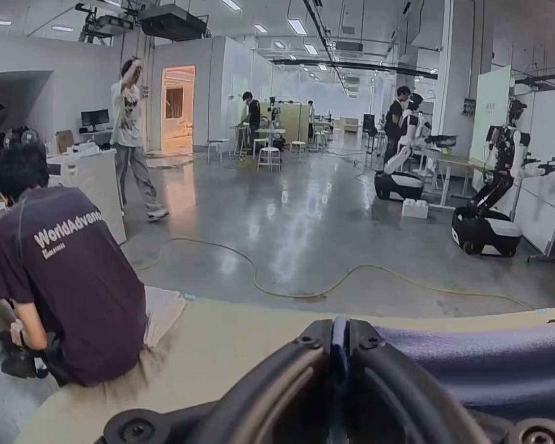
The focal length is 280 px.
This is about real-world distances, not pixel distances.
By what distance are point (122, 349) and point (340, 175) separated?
4.747 metres

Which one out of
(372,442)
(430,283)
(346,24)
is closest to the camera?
(372,442)

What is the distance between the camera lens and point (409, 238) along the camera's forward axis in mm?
2581

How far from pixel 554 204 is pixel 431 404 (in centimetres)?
312.0

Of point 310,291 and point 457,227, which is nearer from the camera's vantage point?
point 310,291

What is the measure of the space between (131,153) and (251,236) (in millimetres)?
1516

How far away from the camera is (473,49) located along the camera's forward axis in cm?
387.7

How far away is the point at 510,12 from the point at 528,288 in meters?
6.613

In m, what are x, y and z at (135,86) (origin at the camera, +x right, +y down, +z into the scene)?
(-1.506, -1.307, 2.424)

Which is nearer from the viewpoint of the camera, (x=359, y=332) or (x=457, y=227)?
(x=359, y=332)

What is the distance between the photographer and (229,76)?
6216 millimetres

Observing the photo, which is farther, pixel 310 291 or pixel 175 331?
pixel 310 291

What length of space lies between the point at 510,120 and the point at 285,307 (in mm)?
2535

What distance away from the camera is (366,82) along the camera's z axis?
19.689 ft

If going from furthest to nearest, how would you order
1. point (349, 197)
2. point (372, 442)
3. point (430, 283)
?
point (349, 197) → point (430, 283) → point (372, 442)

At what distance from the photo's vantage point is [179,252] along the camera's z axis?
2.382 metres

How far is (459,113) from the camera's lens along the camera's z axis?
438.3 centimetres

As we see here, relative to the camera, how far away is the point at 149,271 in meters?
2.089

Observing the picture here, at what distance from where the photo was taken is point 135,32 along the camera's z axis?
5.435 metres

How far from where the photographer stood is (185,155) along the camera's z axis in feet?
21.610

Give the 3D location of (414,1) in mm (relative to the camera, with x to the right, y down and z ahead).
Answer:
(2874, -5183, 4536)

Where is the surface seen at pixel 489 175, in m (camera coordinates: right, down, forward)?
(1.981, -0.432, 2.065)

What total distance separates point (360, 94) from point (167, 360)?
684.7 centimetres
